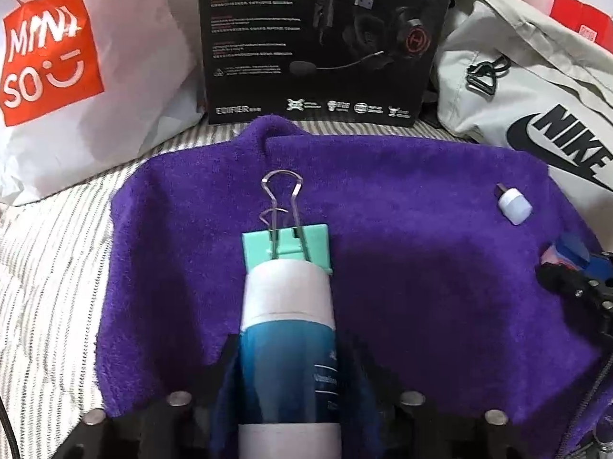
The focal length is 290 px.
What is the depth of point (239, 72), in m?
0.20
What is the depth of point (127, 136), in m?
0.18
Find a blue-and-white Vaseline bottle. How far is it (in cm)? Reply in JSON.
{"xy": [290, 420], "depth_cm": 7.9}
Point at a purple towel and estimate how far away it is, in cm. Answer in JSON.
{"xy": [433, 280], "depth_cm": 15.2}
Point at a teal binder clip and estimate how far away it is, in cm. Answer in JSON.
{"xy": [300, 242], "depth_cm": 14.0}
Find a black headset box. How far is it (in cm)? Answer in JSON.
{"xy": [313, 27], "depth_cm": 17.4}
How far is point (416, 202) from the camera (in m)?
0.19
